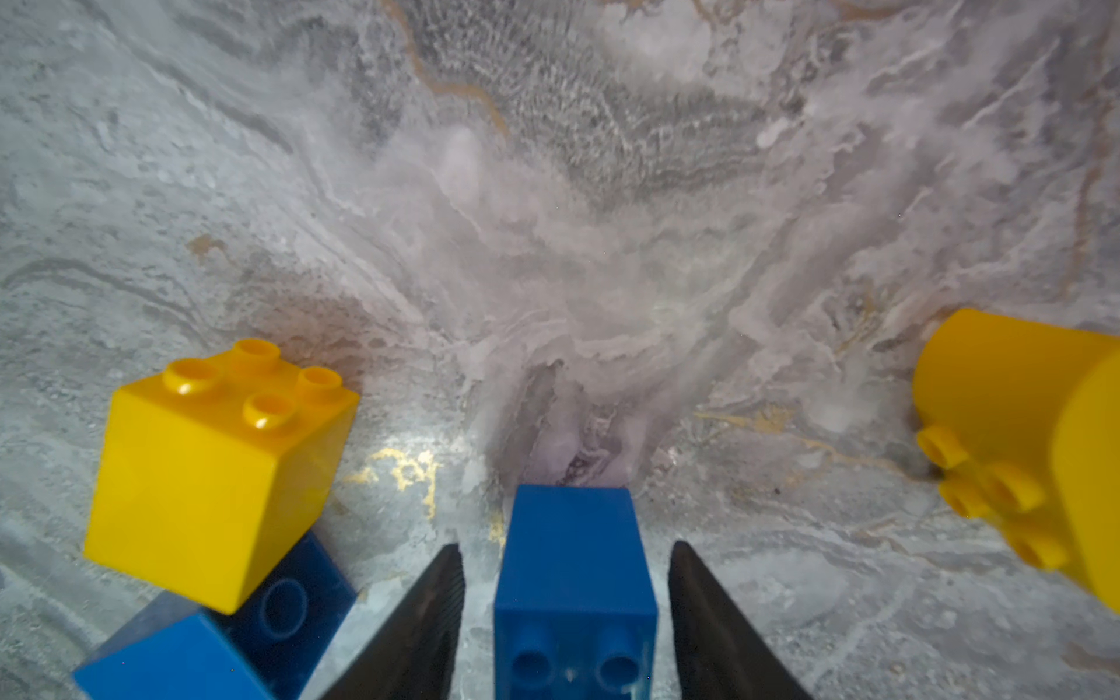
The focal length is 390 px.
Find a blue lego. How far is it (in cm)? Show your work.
Position in the image: (573, 601)
Edges: (496, 592), (653, 592)
Size in pixels = 653 - 496 = 157 px
True size ≈ 3.1 cm
Depth = focal length · true size / size in pixels = 390 · 3.1 / 157 = 7.7 cm
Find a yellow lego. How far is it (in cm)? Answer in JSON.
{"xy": [227, 431], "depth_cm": 7.6}
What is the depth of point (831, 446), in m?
0.107
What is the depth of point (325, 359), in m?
0.103
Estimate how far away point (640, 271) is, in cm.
9.7
